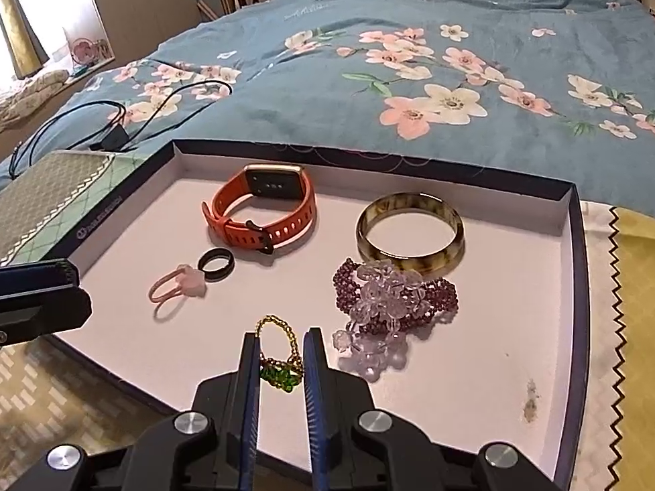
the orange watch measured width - 2.7 inches
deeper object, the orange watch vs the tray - the orange watch
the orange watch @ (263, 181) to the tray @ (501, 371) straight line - 7.4 inches
